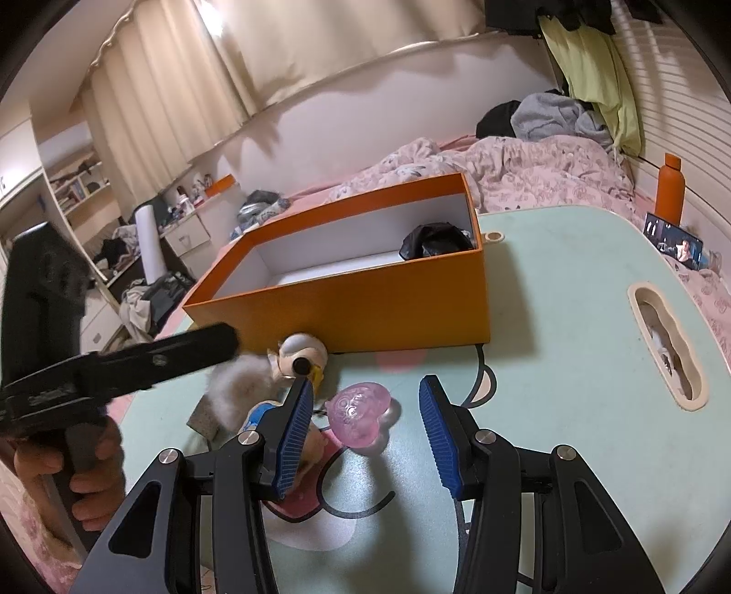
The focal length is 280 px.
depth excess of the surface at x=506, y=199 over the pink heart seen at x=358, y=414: 49.5cm
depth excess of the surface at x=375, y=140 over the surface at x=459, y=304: 107.5cm
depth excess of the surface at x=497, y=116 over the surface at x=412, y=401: 73.1cm
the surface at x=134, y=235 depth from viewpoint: 153.2cm
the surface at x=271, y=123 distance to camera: 122.5cm
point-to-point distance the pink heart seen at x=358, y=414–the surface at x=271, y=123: 160.6cm
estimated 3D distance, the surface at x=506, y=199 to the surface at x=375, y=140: 86.7cm
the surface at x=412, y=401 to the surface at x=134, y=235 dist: 232.6cm
